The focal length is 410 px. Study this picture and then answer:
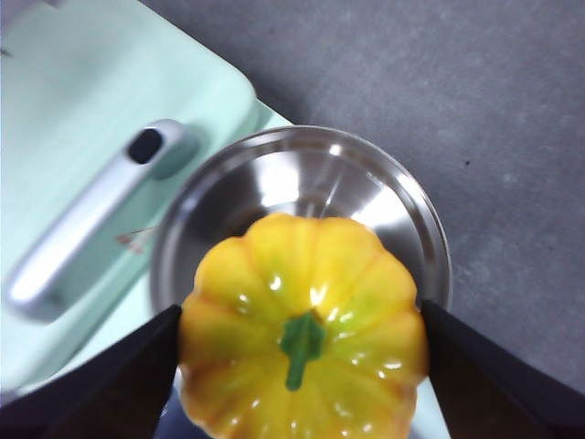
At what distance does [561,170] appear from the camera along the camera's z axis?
38.4 cm

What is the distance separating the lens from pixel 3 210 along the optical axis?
0.259 meters

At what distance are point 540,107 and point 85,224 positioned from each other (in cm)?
40.1

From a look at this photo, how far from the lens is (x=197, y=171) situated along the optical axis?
21.0 centimetres

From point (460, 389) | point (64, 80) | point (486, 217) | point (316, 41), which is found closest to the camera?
point (460, 389)

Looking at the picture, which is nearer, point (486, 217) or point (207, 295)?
point (207, 295)

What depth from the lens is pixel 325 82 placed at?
39.2 cm

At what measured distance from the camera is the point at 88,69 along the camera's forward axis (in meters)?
0.284

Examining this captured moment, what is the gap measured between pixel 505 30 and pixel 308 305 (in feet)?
1.367

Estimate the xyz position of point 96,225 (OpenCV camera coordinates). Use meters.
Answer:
(-0.112, 0.004, 0.228)

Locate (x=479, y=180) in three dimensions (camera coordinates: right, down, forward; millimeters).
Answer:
(164, -34, 378)

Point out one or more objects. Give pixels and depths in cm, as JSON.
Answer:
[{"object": "pumpkin", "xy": [305, 353], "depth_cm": 10.7}, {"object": "small steamer", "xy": [302, 187], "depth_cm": 23.4}]

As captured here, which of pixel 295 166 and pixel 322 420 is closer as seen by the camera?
pixel 322 420

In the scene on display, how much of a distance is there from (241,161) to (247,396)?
142mm

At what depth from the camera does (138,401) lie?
0.311ft

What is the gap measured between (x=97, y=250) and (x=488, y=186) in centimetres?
32.4

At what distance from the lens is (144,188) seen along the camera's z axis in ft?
0.868

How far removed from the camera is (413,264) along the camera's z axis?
224 mm
